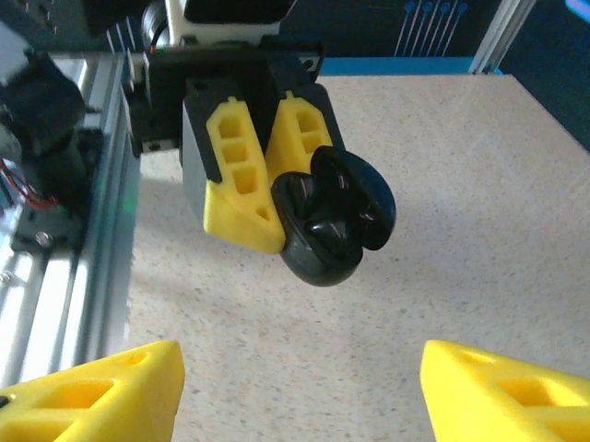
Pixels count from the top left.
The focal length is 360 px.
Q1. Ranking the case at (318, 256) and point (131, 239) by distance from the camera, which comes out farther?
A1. It's point (131, 239).

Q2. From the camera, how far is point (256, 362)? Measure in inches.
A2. I'd say 13.3 inches.

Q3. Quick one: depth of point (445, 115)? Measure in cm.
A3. Somewhere near 61.9 centimeters.

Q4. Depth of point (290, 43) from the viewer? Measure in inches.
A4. 7.1 inches.

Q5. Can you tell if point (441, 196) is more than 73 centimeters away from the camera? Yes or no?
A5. no

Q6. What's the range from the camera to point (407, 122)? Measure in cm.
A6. 59.4 centimeters or so.

